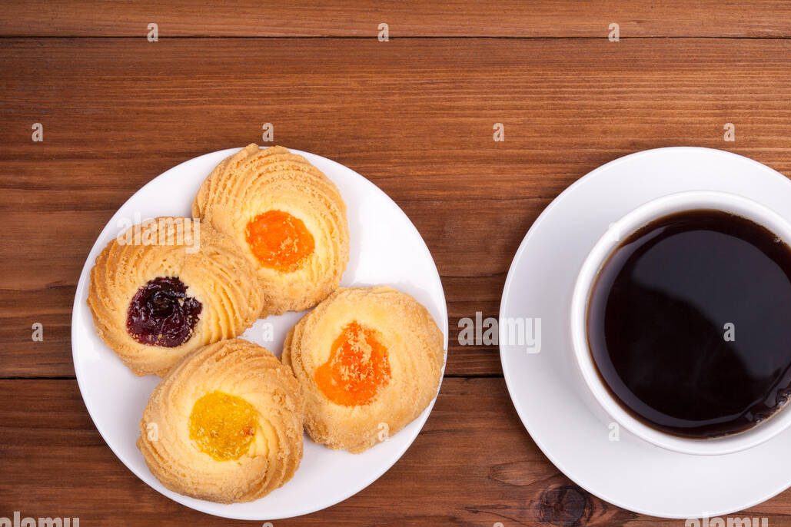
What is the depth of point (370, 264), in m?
0.61
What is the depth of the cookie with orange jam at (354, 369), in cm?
59.8
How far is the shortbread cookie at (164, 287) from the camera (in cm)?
59.5
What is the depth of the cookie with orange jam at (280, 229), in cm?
60.2
